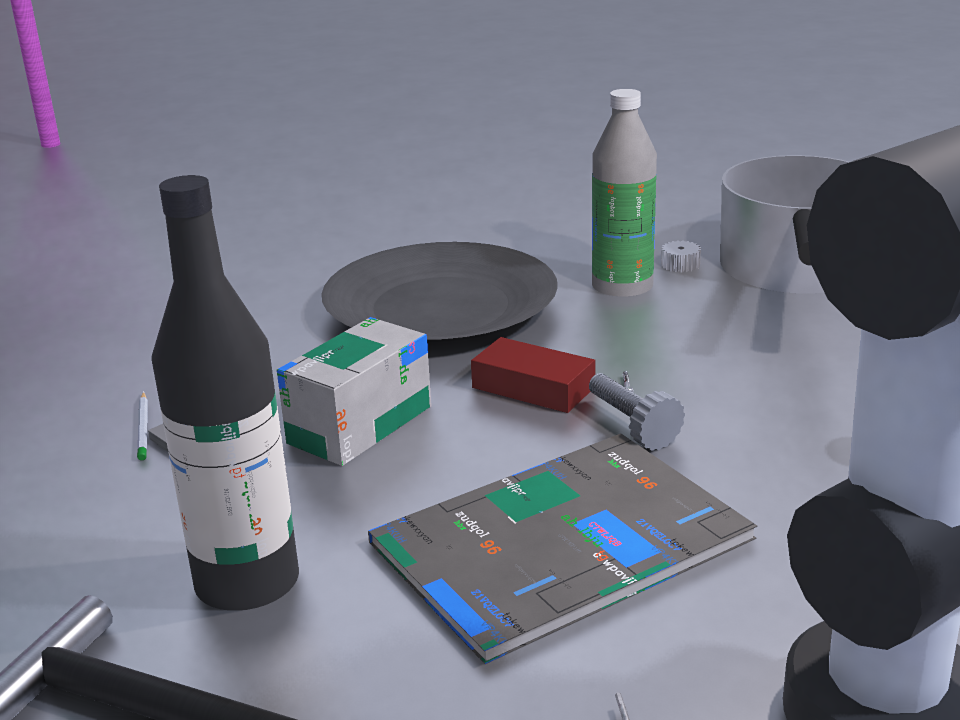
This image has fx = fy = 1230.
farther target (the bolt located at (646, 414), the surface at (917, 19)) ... the surface at (917, 19)
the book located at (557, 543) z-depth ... 0.89 meters
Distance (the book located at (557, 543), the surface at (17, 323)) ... 0.70 meters
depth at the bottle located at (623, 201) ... 1.25 meters
